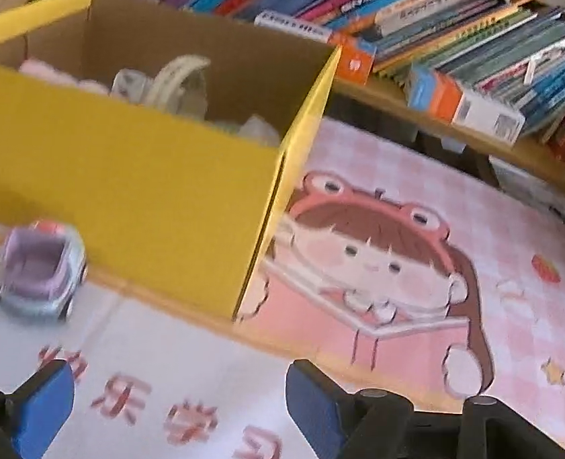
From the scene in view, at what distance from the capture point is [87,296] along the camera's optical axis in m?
0.278

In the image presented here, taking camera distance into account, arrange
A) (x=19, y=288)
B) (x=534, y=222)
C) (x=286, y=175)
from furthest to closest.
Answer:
(x=534, y=222)
(x=286, y=175)
(x=19, y=288)

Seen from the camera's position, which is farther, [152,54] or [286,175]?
[152,54]

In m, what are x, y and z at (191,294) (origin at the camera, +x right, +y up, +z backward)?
(-0.053, -0.038, -0.288)

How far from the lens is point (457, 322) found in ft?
1.157

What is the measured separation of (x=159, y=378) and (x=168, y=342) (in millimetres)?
26

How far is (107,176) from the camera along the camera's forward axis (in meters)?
0.252

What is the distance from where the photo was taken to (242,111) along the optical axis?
0.439m

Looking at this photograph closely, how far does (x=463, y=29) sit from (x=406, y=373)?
427mm

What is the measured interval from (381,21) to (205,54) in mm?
273

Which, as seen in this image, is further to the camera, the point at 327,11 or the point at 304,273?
the point at 327,11

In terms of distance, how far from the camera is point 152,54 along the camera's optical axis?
0.427m

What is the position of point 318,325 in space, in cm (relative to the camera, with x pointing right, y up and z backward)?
(2.4, -6.0, -31.3)

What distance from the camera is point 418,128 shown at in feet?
1.916

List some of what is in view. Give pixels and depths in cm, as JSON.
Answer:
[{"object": "printed mat", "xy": [193, 380], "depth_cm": 25.6}]

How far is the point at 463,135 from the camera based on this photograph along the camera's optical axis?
555 millimetres

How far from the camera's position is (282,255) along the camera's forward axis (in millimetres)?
356

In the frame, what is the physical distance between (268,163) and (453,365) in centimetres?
19.5
